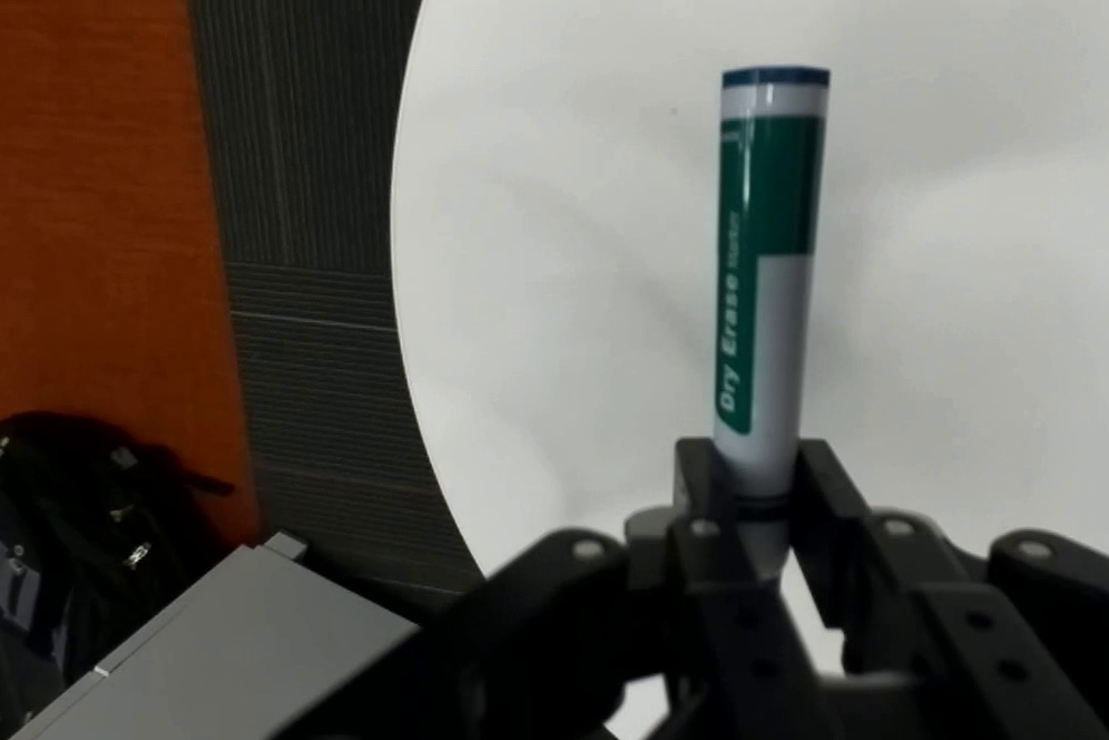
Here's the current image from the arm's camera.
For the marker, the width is 1.6 cm.
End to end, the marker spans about 7.9 cm.
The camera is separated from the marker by 13.1 cm.
